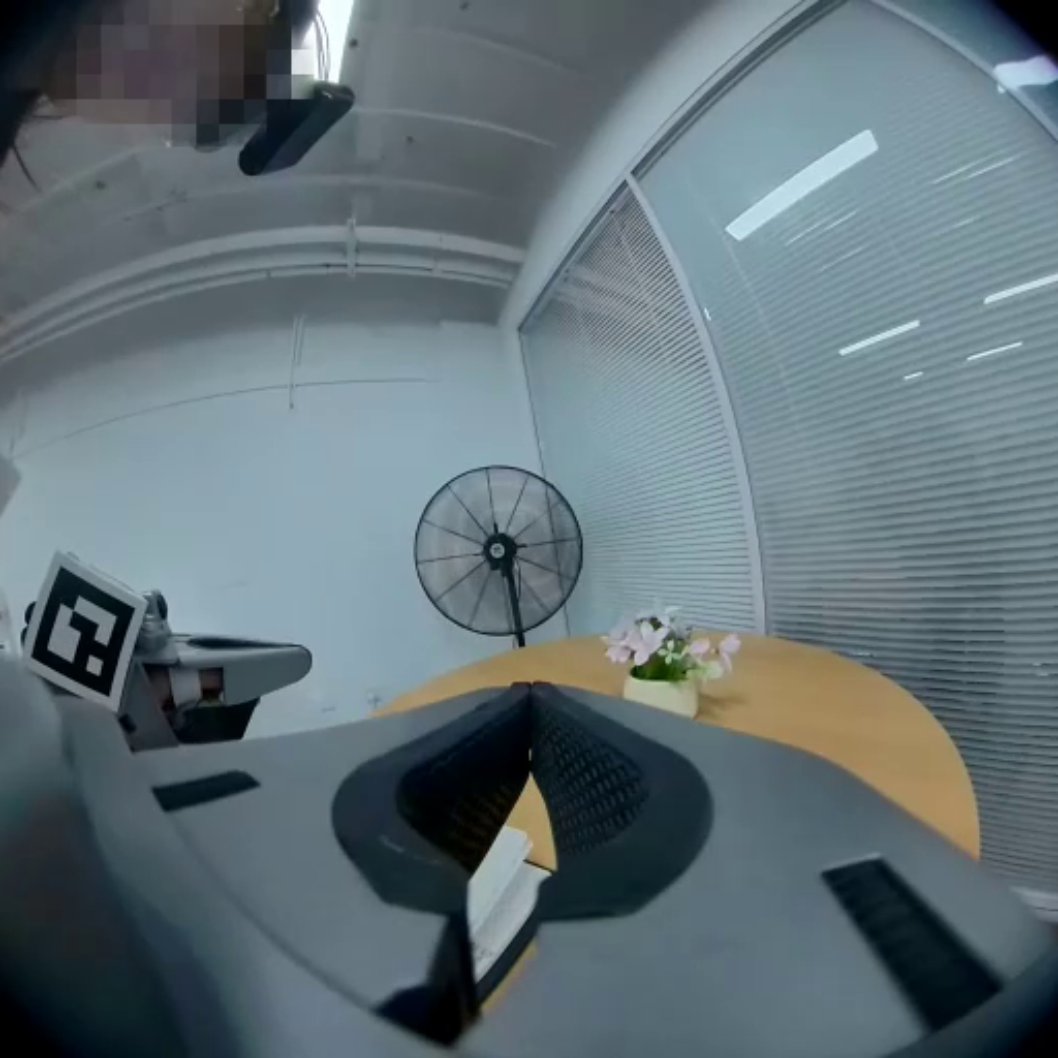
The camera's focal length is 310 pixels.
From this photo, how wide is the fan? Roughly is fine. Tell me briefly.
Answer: The fan is approximately 77 centimetres in width.
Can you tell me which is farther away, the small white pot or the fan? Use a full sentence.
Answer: Given the small white pot and the fan, the farther one from the lens is the fan.
